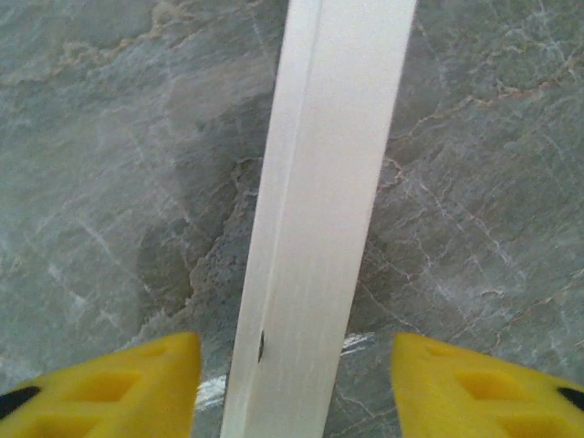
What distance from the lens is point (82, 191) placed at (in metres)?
0.091

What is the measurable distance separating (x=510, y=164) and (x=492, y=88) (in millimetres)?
23

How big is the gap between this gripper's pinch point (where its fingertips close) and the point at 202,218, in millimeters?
43

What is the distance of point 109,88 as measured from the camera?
0.286ft

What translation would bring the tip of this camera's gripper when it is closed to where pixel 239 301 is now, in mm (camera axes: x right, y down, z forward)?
(-16, -11, 8)

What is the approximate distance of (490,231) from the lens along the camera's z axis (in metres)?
0.106

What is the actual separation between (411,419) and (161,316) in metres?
0.069

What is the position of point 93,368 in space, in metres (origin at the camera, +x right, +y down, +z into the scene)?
(-0.041, 0.031, 0.071)

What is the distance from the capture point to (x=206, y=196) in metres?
0.095

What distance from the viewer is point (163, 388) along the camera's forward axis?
70 millimetres

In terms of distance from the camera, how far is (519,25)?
0.314ft

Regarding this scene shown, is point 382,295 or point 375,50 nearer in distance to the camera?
point 375,50

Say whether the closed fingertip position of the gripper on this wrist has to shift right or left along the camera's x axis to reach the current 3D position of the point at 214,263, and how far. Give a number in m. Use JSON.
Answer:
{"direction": "left", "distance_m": 0.023}

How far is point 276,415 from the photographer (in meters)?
0.091

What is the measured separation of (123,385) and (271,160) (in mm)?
58

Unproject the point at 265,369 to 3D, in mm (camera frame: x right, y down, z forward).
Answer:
(-7, 37, 87)

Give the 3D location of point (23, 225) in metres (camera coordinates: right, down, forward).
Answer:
(-0.070, 0.003, 0.091)

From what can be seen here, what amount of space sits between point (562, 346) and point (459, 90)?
91mm

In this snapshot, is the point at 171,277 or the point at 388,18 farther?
the point at 171,277

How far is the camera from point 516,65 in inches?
3.85

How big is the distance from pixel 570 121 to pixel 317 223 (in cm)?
8.4

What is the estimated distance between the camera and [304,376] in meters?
0.088

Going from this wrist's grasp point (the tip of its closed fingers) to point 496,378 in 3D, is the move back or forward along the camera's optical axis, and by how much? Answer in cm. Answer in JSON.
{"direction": "back", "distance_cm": 2.3}

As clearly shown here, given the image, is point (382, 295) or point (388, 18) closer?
point (388, 18)

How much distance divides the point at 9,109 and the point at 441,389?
114 mm
